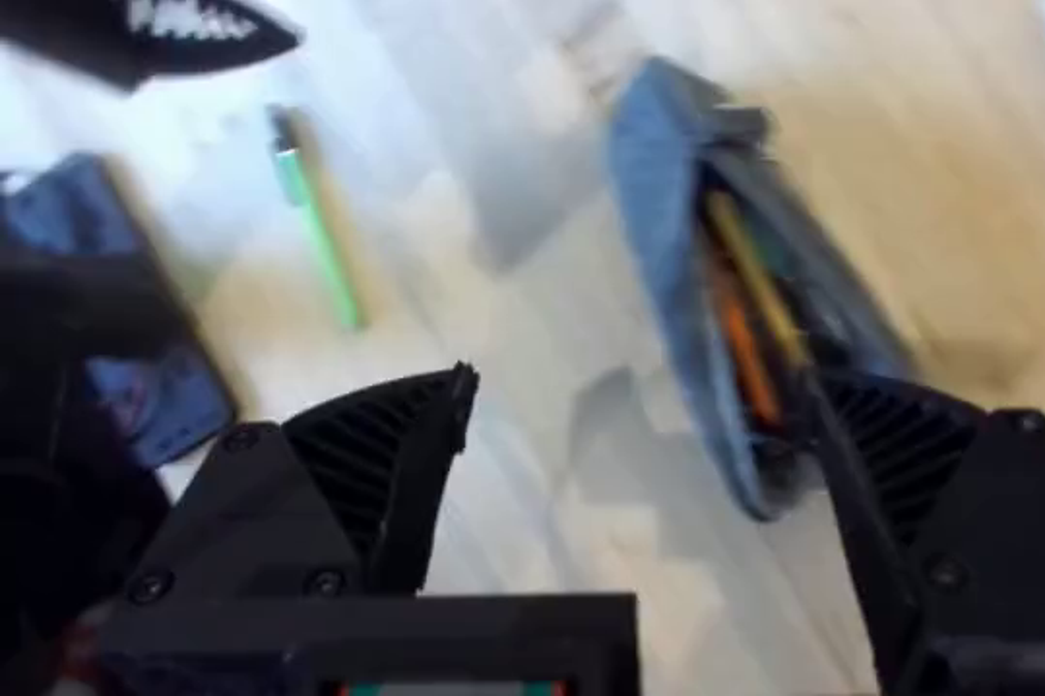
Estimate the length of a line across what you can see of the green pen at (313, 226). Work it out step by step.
Actual span ≈ 14.8 cm
Endpoints: (271, 107), (349, 328)
Span in the image = √((349 - 271)² + (328 - 107)²) = 234 px
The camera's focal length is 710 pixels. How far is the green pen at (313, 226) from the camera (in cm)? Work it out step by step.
Depth = focal length · actual span / span in the image = 710 · 14.8 / 234 = 44.9 cm
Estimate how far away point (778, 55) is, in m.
0.404
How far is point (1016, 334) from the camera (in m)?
0.383
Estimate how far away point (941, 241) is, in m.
0.389
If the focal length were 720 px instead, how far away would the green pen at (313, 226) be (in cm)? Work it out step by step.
Depth = focal length · actual span / span in the image = 720 · 14.8 / 234 = 45.5 cm
